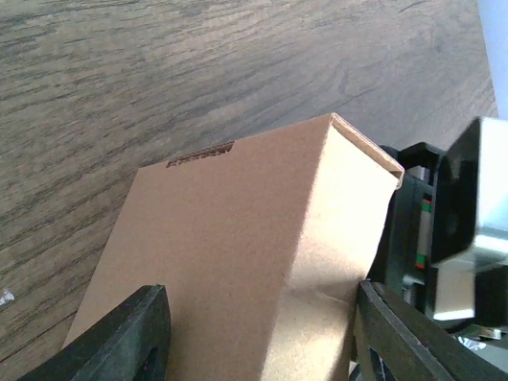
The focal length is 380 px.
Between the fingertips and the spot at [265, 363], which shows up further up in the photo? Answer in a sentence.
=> The fingertips are further up in the photo.
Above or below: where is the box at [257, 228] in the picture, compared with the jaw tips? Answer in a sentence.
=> The box at [257, 228] appears above the jaw tips in the picture.
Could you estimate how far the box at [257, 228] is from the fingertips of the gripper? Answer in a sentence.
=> It's 0.8 inches.
